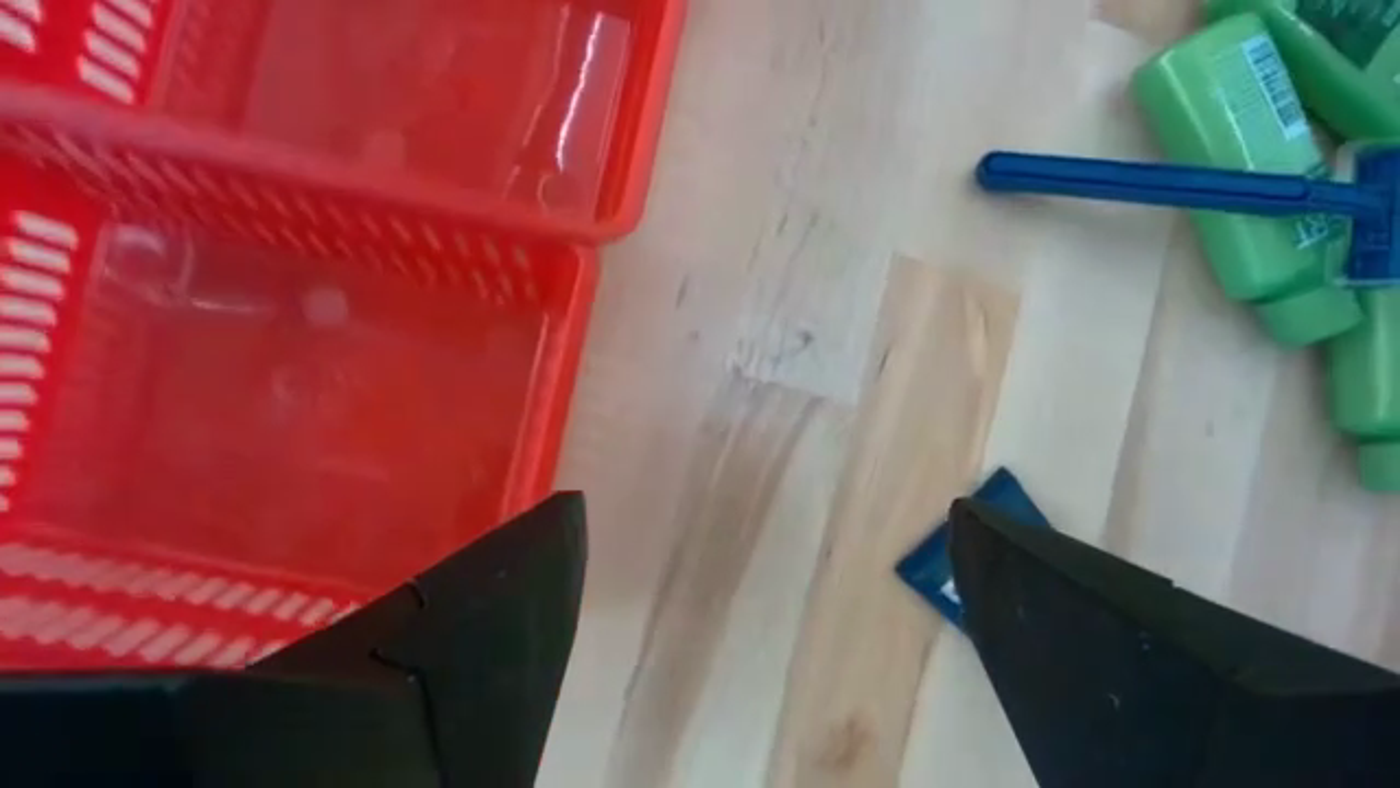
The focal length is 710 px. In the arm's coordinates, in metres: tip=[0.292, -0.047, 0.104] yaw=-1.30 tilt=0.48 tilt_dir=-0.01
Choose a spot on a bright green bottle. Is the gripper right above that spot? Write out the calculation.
Bright green bottle: at (1344, 62)
Where the gripper would land: (688, 504)
Gap right in the image ≈ 0.197 m
Gap up in the image ≈ 0.134 m
Image right, in the arm's axes = (cos(yaw), sin(yaw)) = (cos(-1.30), sin(-1.30)) = (0.267, -0.964)
Image up, in the arm's axes = (-sin(yaw), cos(yaw)) = (0.964, 0.267)
Move = gap right × image right + gap up × image up = 0.197 × (0.267, -0.964) + 0.134 × (0.964, 0.267) = (0.182, -0.154) m
Target = tip + move = (0.292, -0.047) + (0.182, -0.154) = (0.474, -0.201) m
Length of the move = √(0.182² + (-0.154)²) = 0.238 m
Lined up (within 0.02 m)? 0.238 ≥ 0.02, so no
